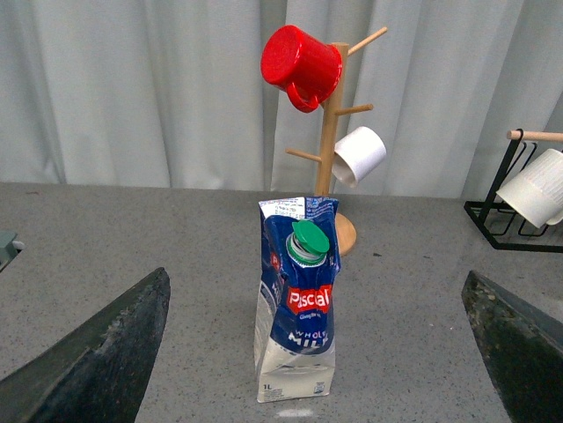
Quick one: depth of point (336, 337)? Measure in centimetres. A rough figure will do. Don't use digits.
forty-two centimetres
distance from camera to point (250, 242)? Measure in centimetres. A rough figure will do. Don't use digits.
fifty-six centimetres
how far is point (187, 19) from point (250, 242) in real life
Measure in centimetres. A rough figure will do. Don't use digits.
thirty-five centimetres
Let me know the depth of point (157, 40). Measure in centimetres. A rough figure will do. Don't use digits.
fifty-five centimetres
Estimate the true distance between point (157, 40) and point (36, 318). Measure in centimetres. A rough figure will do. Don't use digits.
forty-three centimetres
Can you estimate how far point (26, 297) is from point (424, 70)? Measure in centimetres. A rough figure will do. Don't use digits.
sixty-seven centimetres
